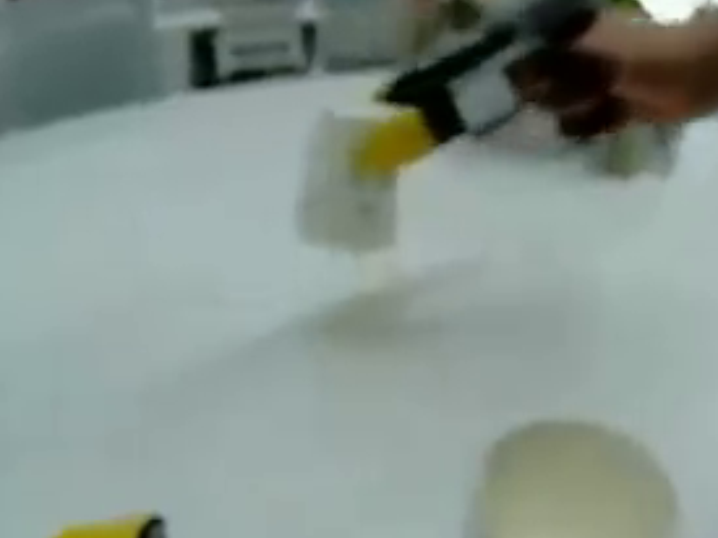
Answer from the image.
<question>What's the camera depth reading for the counter located at (87, 322)? Round it. Write numbers in words.</question>
<answer>Forty-two centimetres</answer>
<question>Need the closer of the spot at (708, 500) and the spot at (87, 74) to the camera.</question>
<answer>The spot at (708, 500)</answer>
<question>Looking at this photo, is the spot at (439, 194) farther from the camera than the spot at (588, 79)? Reply YES or NO.</question>
<answer>YES</answer>
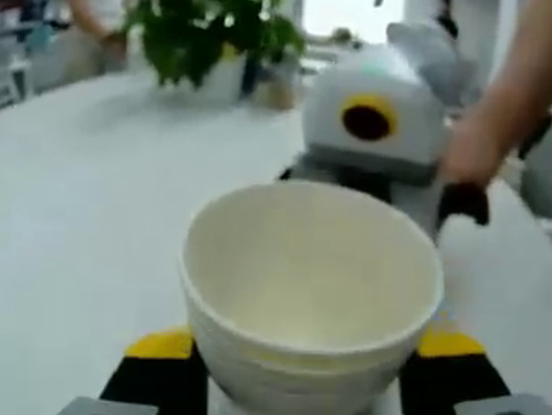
<question>What's the camera depth reading for the potted green plant located at (216, 22)? Round it. Write numbers in words.</question>
<answer>Fifty centimetres</answer>
<question>Need the closer of the white paper cup located at (308, 274) and the spot at (477, 14) to the camera.</question>
<answer>The white paper cup located at (308, 274)</answer>
<question>Looking at this photo, is the spot at (525, 285) farther from the camera than the spot at (493, 32)? Reply YES or NO.</question>
<answer>NO</answer>
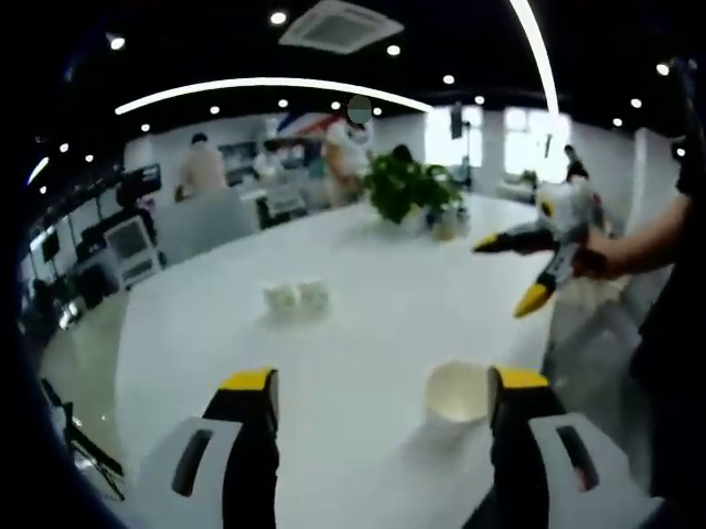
<question>What's the camera depth reading for the spot at (448, 339)? Round it. Write numbers in words.</question>
<answer>Forty centimetres</answer>
<question>Need the closer of the spot at (396, 126) and the white worktop located at (364, 364) to the camera.</question>
<answer>The white worktop located at (364, 364)</answer>
<question>Looking at this photo, is the spot at (531, 139) farther from the camera than the spot at (513, 237)? Reply YES or NO.</question>
<answer>YES</answer>
